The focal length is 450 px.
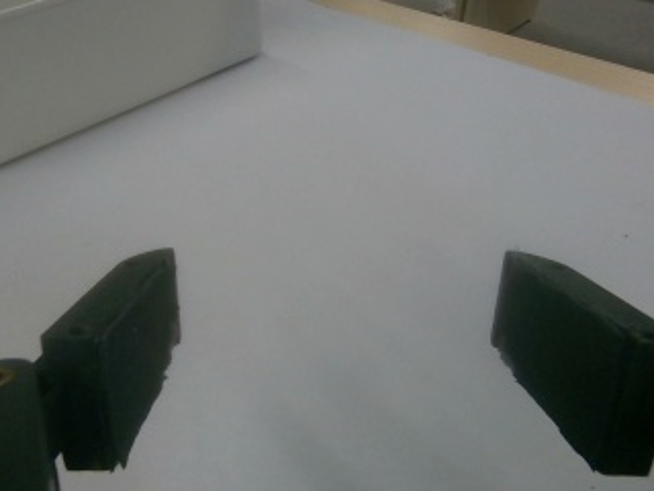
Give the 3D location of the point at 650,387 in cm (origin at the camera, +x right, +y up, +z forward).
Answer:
(4.9, -2.2, 7.1)

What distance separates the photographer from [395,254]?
239 millimetres

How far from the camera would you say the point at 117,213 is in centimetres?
27.0

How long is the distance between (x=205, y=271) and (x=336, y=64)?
245mm

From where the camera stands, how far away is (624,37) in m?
1.948

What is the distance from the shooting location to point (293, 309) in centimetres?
21.7

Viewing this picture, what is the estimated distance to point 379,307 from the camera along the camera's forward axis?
216mm

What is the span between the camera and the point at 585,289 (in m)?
0.083

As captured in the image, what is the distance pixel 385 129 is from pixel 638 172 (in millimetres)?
155

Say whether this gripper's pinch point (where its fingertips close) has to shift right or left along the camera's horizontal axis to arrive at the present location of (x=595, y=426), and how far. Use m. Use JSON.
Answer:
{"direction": "right", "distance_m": 0.043}

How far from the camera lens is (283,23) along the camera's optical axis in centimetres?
45.6

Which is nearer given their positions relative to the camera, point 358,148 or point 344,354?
point 344,354

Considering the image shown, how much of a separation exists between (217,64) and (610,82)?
13.11 inches

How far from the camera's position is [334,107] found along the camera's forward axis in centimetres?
34.4

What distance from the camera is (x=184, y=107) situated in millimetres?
352

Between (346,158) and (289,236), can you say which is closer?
(289,236)

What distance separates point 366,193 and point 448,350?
11.3cm

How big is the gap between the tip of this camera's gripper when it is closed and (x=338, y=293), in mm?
111

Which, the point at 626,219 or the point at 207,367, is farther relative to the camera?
the point at 626,219

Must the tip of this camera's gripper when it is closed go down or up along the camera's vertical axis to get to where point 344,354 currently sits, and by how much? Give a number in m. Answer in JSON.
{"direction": "down", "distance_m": 0.042}

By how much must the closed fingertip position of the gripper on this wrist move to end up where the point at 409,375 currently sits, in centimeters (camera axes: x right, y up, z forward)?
(3.4, -4.9, 7.9)

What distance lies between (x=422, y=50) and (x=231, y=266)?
0.284 m

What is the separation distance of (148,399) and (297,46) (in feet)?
1.336

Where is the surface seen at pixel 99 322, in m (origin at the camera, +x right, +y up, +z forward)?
(-0.034, -0.011, 0.064)

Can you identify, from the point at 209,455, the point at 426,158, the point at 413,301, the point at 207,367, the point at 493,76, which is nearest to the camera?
the point at 209,455

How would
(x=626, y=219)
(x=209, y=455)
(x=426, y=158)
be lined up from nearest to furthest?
(x=209, y=455)
(x=626, y=219)
(x=426, y=158)

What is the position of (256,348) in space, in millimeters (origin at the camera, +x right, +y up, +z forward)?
(-33, -47, 202)
